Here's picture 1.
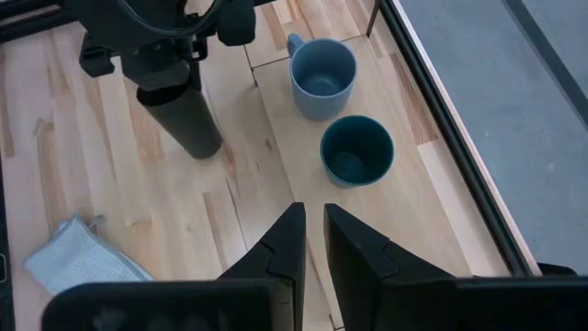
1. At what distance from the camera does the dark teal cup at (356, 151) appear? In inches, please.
17.0 inches
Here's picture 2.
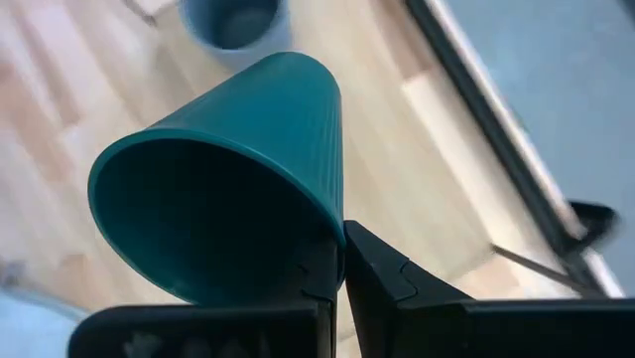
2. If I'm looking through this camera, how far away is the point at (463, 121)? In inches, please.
15.1 inches
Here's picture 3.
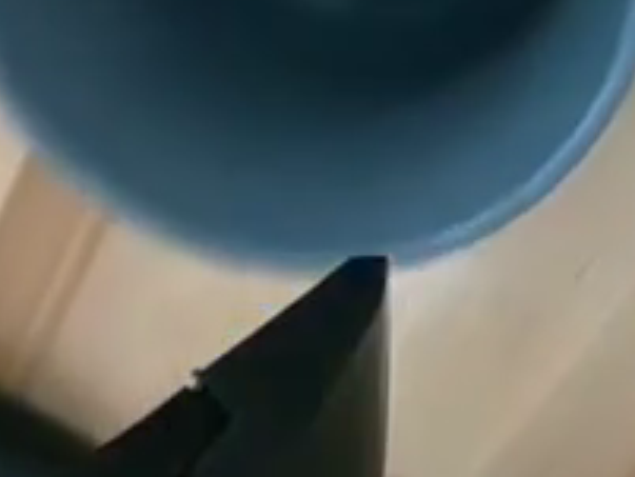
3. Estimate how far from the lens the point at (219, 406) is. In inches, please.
2.9 inches
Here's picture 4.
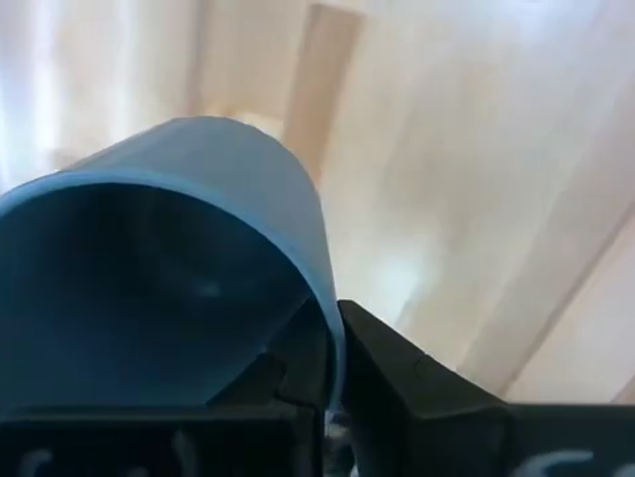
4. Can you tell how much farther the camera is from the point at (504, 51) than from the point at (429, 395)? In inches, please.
4.7 inches
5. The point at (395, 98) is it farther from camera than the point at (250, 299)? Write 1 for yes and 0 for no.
1
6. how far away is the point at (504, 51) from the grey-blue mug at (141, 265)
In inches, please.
6.6 inches
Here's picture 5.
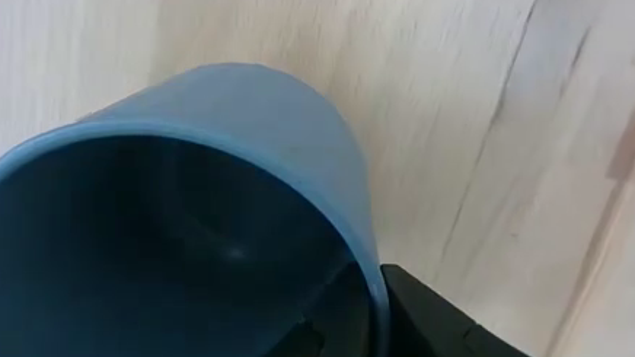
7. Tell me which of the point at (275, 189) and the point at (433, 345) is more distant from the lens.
The point at (275, 189)
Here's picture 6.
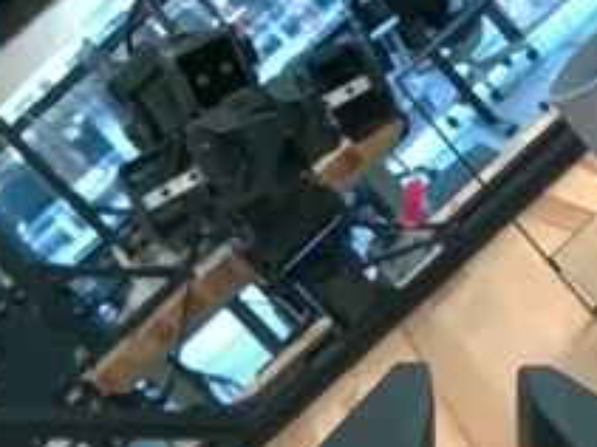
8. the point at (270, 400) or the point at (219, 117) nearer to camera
The point at (219, 117)
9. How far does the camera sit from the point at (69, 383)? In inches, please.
78.1 inches
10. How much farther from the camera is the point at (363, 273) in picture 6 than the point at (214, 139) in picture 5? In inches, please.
28.0 inches
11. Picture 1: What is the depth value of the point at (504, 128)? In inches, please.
52.7 inches
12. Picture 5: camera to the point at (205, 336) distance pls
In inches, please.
5.5 inches
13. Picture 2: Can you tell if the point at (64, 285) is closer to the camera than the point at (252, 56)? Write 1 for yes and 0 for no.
0
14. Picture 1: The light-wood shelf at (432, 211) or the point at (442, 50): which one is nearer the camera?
The light-wood shelf at (432, 211)
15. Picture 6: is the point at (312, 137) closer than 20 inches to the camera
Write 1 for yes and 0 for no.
0
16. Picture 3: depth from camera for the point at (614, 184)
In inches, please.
8.5 inches
